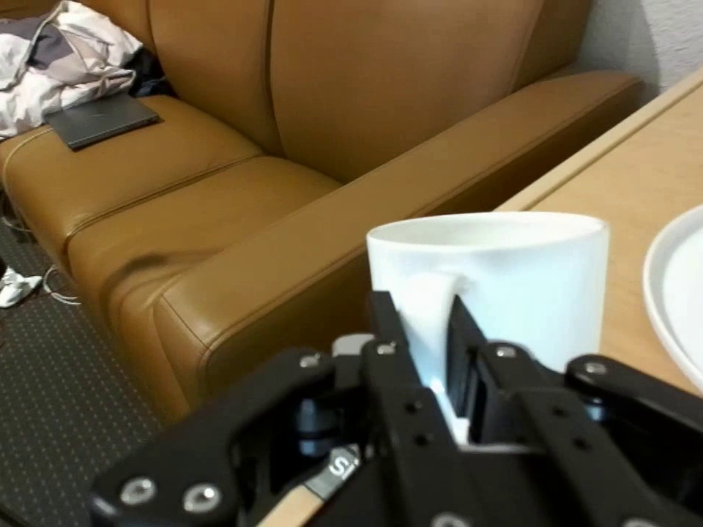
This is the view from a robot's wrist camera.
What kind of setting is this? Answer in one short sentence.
It is an indoor seating area with a brown sofa, a light wooden table and a dark carpet.
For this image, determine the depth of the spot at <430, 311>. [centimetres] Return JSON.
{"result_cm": 15.4}
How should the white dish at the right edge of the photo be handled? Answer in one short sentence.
Grip it gently by the rim and keep it level, as it may be breakable.
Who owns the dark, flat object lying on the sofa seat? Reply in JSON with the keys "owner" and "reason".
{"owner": null, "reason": "The photo doesn't show who it belongs to."}
